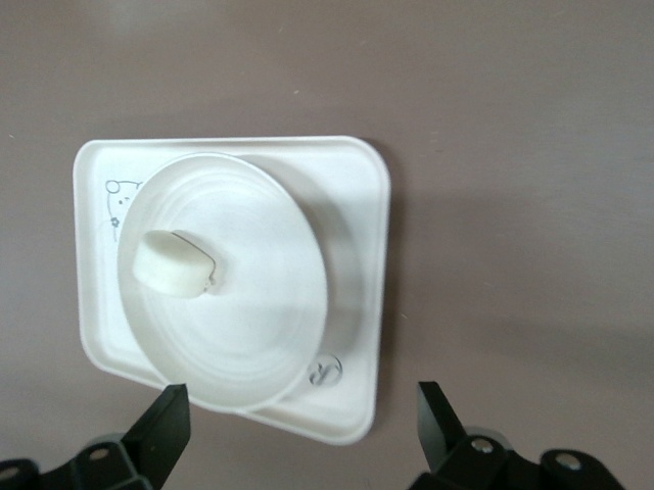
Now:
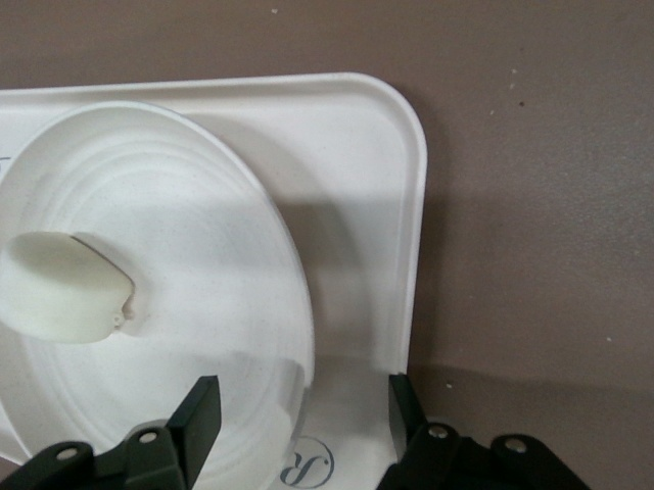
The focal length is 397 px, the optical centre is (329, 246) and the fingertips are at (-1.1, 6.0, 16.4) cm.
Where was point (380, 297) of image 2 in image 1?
[366, 263]
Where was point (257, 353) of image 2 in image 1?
[293, 302]
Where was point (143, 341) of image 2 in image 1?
[221, 298]
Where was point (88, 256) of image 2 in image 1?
[186, 245]
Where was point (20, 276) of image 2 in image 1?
[154, 257]
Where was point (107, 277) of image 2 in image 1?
[200, 257]
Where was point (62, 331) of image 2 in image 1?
[178, 290]
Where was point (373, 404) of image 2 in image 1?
[363, 335]
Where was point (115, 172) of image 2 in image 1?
[201, 191]
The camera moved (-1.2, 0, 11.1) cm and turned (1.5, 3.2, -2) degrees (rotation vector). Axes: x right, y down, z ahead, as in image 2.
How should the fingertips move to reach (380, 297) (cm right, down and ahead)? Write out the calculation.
Match in image 1: (366, 263)
Lens distortion: small
Corrected for the turn = (366, 263) rotated by (-1.5, -3.2, 2) degrees = (343, 274)
Parallax in x = 343 - 380 = -37 px
Pixels from centre = 343 - 329 = 14 px
Depth = (focal length * move right - pixels from centre * move ahead) / parallax = (397 * (-1.2) - 14 * 11.1) / (-37) = (-476.4 - 155.4) / (-37) = -631.8 / (-37) = 17.1 cm
Right of the camera = (x - centre x) * depth / focal length = (380 - 329) * 17.1 / 397 = 2.2 cm
Down from the camera = (y - centre y) * depth / focal length = (297 - 246) * 17.1 / 397 = 2.2 cm
Offset = (right, down, depth) - fingertips = (2.2, 2.2, 17.1) - (-1.1, 6.0, 16.4) = (3.3, -3.8, 0.7) cm
Would the fingertips close on that exact spot? no
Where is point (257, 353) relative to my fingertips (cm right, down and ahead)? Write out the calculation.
Match in image 1: (293, 302)
Lens distortion: small
Corrected for the turn = (293, 302) rotated by (-1.5, -3.2, 2) degrees = (268, 311)
Parallax in y = 311 - 353 = -42 px
Pixels from centre = 311 - 246 = 65 px
Depth = (focal length * move down - pixels from centre * move ahead) / parallax = (397 * 0 - 65 * 11.1) / (-42) = (0 - 721.5) / (-42) = -721.5 / (-42) = 17.2 cm
Right of the camera = (x - centre x) * depth / focal length = (257 - 329) * 17.2 / 397 = -3.1 cm
Down from the camera = (y - centre y) * depth / focal length = (353 - 246) * 17.2 / 397 = 4.6 cm
Offset = (right, down, depth) - fingertips = (-3.1, 4.6, 17.2) - (-1.1, 6.0, 16.4) = (-2.0, -1.4, 0.8) cm
Would the fingertips close on that exact spot? maybe
